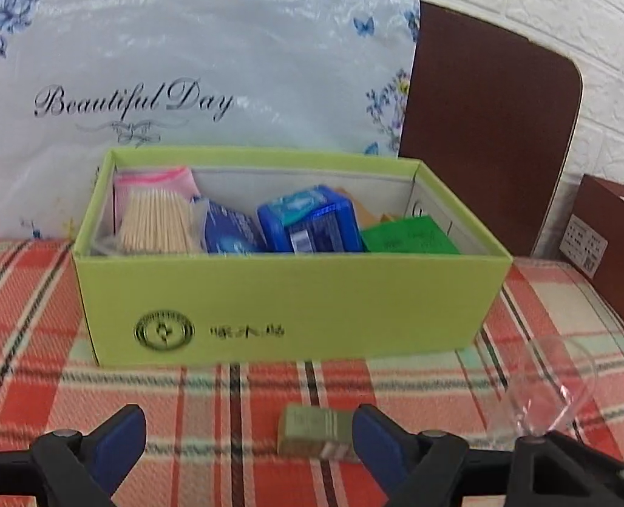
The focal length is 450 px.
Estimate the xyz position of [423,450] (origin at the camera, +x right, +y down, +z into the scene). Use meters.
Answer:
(0.028, 0.047, 0.100)

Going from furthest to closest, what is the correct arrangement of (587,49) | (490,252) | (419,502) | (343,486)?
(587,49)
(490,252)
(343,486)
(419,502)

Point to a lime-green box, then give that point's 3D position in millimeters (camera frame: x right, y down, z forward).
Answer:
[292,298], at (-11, 26, 262)

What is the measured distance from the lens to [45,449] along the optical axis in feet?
0.25

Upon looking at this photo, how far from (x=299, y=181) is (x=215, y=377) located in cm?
19.1

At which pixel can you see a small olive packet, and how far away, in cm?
(316, 428), 23.0 cm

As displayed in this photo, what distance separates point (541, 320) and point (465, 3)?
0.31 meters

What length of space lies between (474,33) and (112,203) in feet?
1.15

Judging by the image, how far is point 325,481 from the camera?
22.5 centimetres

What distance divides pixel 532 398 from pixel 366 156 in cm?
24.5

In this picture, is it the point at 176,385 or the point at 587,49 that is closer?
the point at 176,385

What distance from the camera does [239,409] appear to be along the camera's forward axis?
25.6 centimetres

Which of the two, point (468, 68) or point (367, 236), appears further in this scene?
point (468, 68)

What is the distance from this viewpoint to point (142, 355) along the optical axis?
0.26 metres

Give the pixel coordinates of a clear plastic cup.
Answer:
[550,389]

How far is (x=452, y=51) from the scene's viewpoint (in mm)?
372

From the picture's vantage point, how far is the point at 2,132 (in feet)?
1.06

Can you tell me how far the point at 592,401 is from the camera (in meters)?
0.31

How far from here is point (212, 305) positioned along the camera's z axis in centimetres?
25.1

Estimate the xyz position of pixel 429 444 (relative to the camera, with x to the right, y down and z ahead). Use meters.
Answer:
(0.029, 0.045, 0.099)
